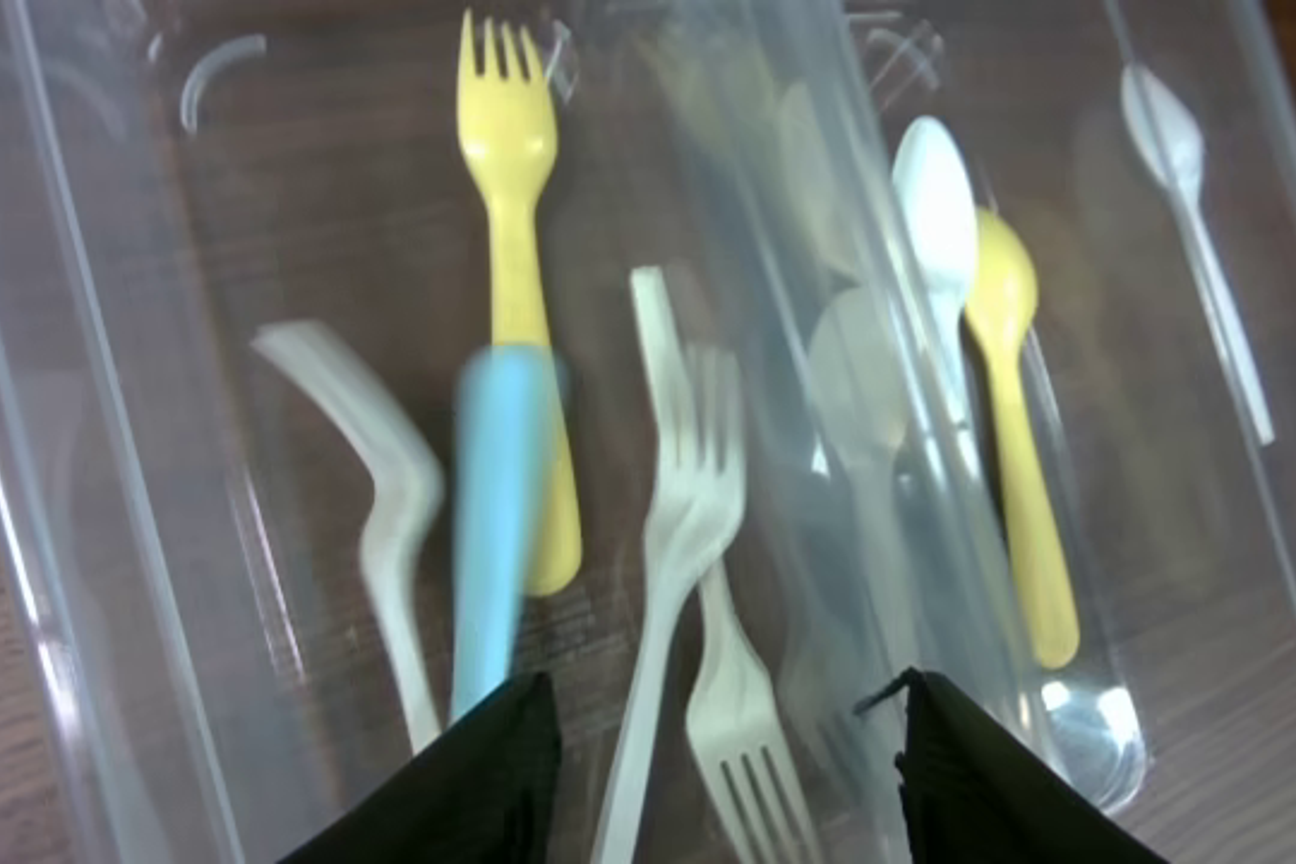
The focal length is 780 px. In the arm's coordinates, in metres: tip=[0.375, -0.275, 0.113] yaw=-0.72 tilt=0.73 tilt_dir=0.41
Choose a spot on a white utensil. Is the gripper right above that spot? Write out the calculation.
White utensil: pixel (1162, 128)
Going straight down, the gripper lands at: (566, 638)
Error right in the image ≈ 0.232 m
Error up in the image ≈ 0.201 m
Image right, in the arm's axes = (cos(yaw), sin(yaw)) = (cos(-0.72), sin(-0.72)) = (0.752, -0.659)
Image up, in the arm's axes = (-sin(yaw), cos(yaw)) = (0.659, 0.752)
Move = error right * image right + error up * image up = 0.232 * (0.752, -0.659) + 0.201 * (0.659, 0.752) = (0.307, -0.002) m
New position = tip + move = (0.375, -0.275) + (0.307, -0.002) = (0.682, -0.277) m
Distance to move = sqrt(0.307^2 + (-0.002)^2) = 0.307 m
Lined up (within 0.02 m)? 0.307 >= 0.02, so no
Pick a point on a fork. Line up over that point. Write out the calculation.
Fork: pixel (507, 128)
Going straight down, the gripper lands at: (566, 638)
Error right in the image ≈ -0.025 m
Error up in the image ≈ 0.138 m
Image right, in the arm's axes = (cos(yaw), sin(yaw)) = (cos(-0.72), sin(-0.72)) = (0.752, -0.659)
Image up, in the arm's axes = (-sin(yaw), cos(yaw)) = (0.659, 0.752)
Move = error right * image right + error up * image up = -0.025 * (0.752, -0.659) + 0.138 * (0.659, 0.752) = (0.072, 0.120) m
New position = tip + move = (0.375, -0.275) + (0.072, 0.120) = (0.447, -0.155) m
Distance to move = sqrt(0.072^2 + 0.120^2) = 0.140 m
Lined up before moving (within 0.02 m)? 0.140 >= 0.02, so no
